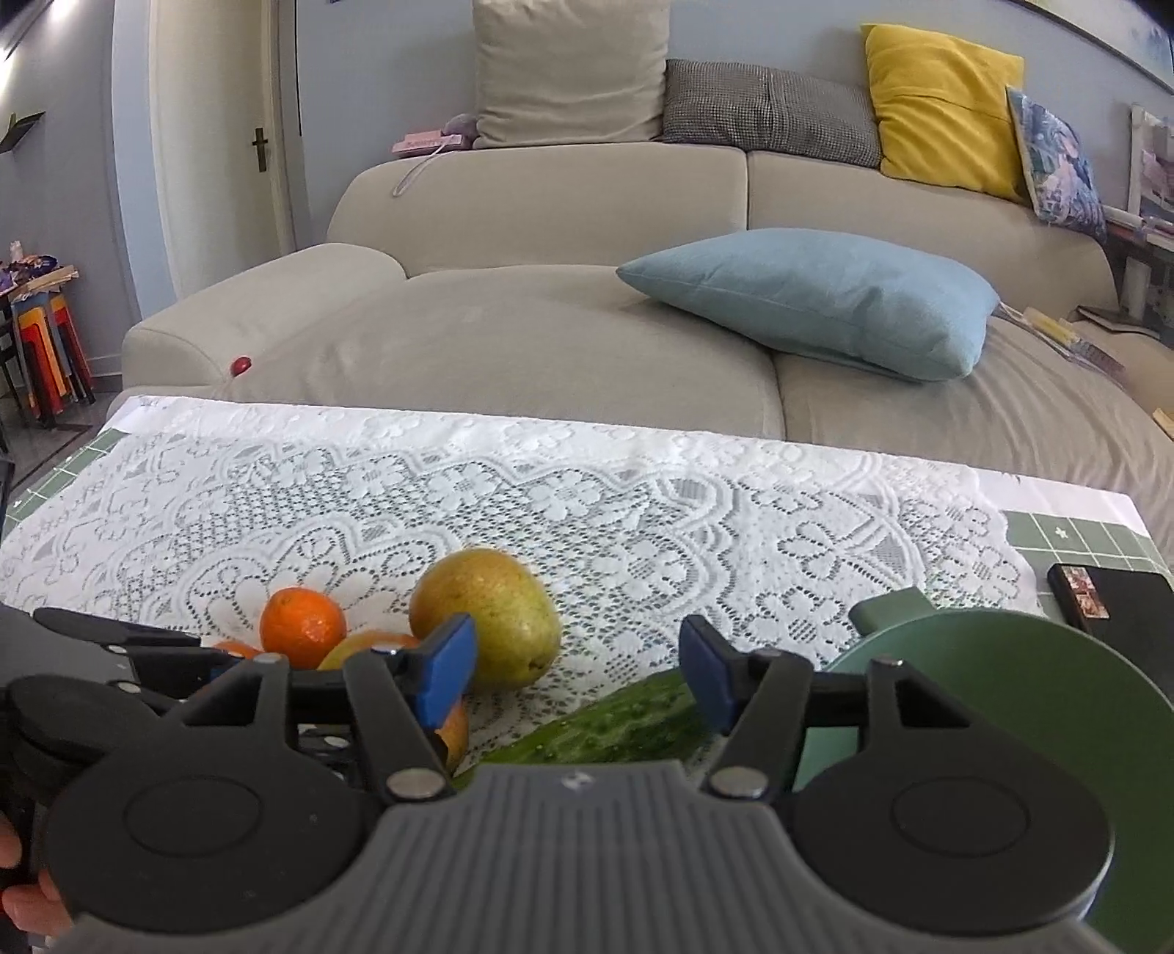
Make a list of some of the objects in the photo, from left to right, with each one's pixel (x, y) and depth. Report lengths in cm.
1. beige cushion: [196, 340], 68.1 cm
2. small orange fruit: [303, 625], 23.3 cm
3. pink box: [417, 144], 112.4 cm
4. beige sofa: [491, 285], 81.8 cm
5. beige cushion: [549, 72], 95.8 cm
6. beige cushion: [576, 343], 60.5 cm
7. beige cushion: [615, 204], 101.8 cm
8. green cucumber: [657, 717], 19.0 cm
9. black checkered cushion: [746, 107], 91.2 cm
10. light blue pillow: [872, 304], 49.2 cm
11. beige cushion: [974, 241], 85.1 cm

